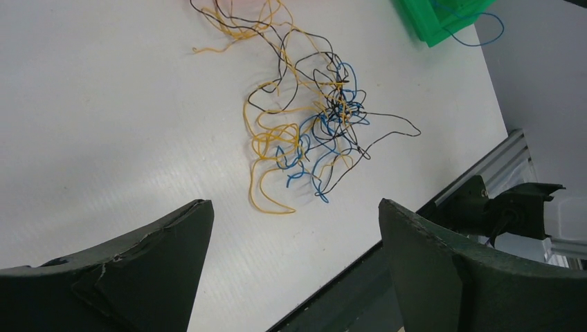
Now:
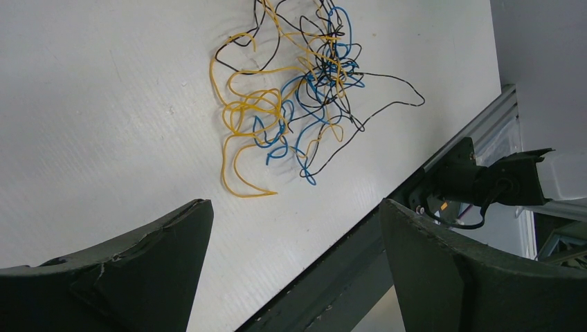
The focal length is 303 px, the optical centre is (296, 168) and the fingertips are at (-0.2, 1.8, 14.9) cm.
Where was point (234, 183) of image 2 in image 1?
[259, 200]
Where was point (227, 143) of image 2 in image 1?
[254, 167]
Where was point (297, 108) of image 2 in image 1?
[313, 141]
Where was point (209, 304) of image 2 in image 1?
[233, 308]
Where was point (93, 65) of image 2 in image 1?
[160, 105]
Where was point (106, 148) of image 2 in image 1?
[161, 165]
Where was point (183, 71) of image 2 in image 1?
[223, 110]
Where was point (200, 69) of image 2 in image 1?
[236, 109]
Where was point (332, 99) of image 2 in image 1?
[342, 133]
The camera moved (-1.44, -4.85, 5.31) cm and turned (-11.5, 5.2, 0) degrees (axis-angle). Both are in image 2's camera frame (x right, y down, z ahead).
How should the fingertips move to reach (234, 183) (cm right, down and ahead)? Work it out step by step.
In image 1: (259, 200)
Lens distortion: small
With the camera's turn undone = (259, 200) rotated by (11.5, -5.2, 0) degrees = (231, 139)
Disparity in y = 139 − 183 = -44 px
Pixels from centre = 139 − 168 = -29 px
Depth = (focal length × move down − pixels from centre × move ahead) ÷ disparity = (303 × (-4.85) − (-29) × 5.31) ÷ (-44) = (-1469.55 − (-153.99)) ÷ (-44) = -1315.56 ÷ (-44) = 29.9 cm
Right of the camera = (x − centre x) × depth ÷ focal length = (234 − 296) × 29.9 ÷ 303 = -6.1 cm
Down from the camera = (y − centre y) × depth ÷ focal length = (183 − 168) × 29.9 ÷ 303 = 1.5 cm
Offset = (right, down, depth) − fingertips = (-6.1, 1.5, 29.9) − (-0.2, 1.8, 14.9) = (-5.9, -0.3, 15.0) cm
Between the fingers? no
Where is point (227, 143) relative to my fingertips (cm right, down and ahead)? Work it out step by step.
In image 1: (254, 167)
Lens distortion: small
With the camera's turn undone = (254, 167) rotated by (11.5, -5.2, 0) degrees = (224, 105)
Disparity in y = 105 − 143 = -38 px
Pixels from centre = 105 − 168 = -63 px
Depth = (focal length × move down − pixels from centre × move ahead) ÷ disparity = (303 × (-4.85) − (-63) × 5.31) ÷ (-38) = (-1469.55 − (-334.53)) ÷ (-38) = -1135.02 ÷ (-38) = 29.9 cm
Right of the camera = (x − centre x) × depth ÷ focal length = (227 − 296) × 29.9 ÷ 303 = -6.8 cm
Down from the camera = (y − centre y) × depth ÷ focal length = (143 − 168) × 29.9 ÷ 303 = -2.5 cm
Offset = (right, down, depth) − fingertips = (-6.8, -2.5, 29.9) − (-0.2, 1.8, 14.9) = (-6.6, -4.3, 15.0) cm
Between the fingers? no
